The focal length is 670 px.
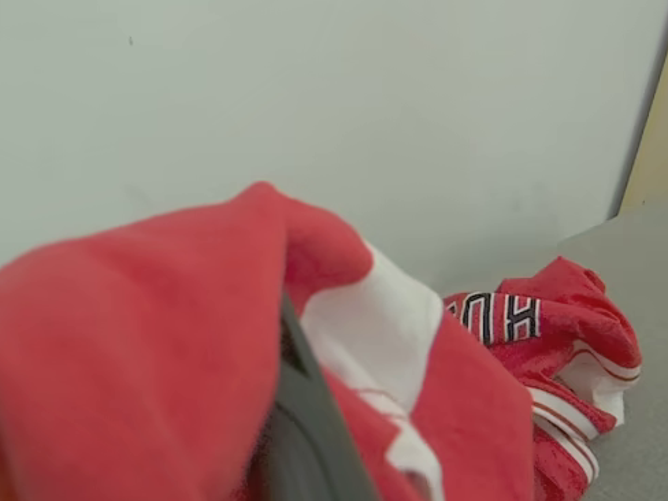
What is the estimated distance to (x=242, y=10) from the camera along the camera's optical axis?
71.1 centimetres

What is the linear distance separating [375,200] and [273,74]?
314 millimetres

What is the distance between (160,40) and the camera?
0.644 metres

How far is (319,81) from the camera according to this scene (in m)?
0.844

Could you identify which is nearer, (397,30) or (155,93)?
(155,93)

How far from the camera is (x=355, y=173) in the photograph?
3.182 feet

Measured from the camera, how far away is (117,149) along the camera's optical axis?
2.138ft

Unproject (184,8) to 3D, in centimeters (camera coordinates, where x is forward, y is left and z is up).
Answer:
(65.4, 15.0, 24.6)

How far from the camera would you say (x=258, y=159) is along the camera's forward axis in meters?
0.809

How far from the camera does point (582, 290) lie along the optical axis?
52.6cm

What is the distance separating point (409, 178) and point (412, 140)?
0.211ft

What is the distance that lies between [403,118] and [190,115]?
39.2cm

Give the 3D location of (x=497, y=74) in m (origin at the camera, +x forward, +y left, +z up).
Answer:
(1.159, -0.266, 0.293)

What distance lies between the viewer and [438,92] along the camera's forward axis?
105.0 cm

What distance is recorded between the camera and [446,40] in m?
1.017

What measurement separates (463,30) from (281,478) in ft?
3.459

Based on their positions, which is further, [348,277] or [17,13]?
[17,13]

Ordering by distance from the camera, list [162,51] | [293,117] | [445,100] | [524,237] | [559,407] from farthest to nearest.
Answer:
1. [524,237]
2. [445,100]
3. [293,117]
4. [162,51]
5. [559,407]

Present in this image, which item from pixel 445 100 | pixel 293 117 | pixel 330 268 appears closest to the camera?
pixel 330 268

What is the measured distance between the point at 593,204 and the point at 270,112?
1134mm

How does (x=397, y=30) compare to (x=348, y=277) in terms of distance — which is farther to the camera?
(x=397, y=30)

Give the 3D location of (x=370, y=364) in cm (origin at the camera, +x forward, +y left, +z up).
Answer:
(13.1, -0.6, -2.2)

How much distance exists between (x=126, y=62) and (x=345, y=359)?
1.888 feet
